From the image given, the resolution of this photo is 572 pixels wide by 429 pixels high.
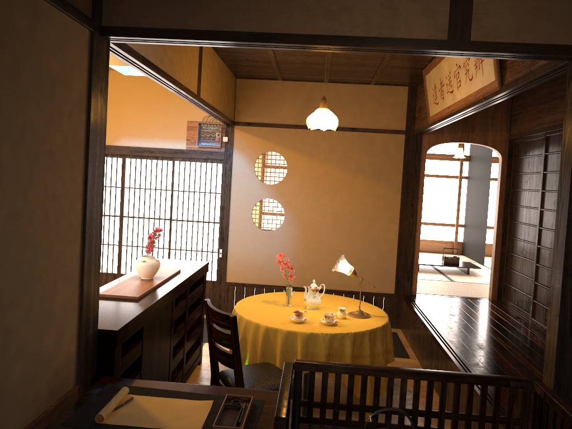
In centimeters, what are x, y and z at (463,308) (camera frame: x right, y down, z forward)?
(203, 124, 567)

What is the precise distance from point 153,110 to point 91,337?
14.2 feet

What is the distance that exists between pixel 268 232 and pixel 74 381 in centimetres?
404

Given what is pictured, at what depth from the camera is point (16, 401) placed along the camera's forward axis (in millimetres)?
1901

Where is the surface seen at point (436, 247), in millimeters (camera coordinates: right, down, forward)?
(3148, 995, 10353)

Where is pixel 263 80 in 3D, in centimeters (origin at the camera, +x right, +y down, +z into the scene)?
(-28, -150, 623)

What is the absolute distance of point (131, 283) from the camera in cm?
355

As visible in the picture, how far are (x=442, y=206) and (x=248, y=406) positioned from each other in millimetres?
13169

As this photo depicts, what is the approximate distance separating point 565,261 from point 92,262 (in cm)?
226

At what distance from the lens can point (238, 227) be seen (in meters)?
6.32

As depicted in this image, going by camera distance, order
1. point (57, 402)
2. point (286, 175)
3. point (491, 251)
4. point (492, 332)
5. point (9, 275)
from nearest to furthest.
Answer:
point (9, 275)
point (57, 402)
point (492, 332)
point (286, 175)
point (491, 251)

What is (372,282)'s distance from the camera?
6246 mm

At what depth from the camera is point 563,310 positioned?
7.58ft

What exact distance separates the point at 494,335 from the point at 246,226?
10.2ft

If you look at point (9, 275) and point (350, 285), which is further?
point (350, 285)

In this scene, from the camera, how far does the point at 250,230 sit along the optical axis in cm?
632

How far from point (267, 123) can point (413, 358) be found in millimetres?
3241

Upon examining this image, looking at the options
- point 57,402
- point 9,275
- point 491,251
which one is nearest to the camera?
point 9,275

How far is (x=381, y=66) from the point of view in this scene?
203 inches

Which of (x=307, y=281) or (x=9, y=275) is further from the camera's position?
(x=307, y=281)

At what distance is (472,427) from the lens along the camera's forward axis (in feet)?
11.1

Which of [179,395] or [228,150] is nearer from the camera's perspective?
[179,395]

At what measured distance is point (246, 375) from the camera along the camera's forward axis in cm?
330
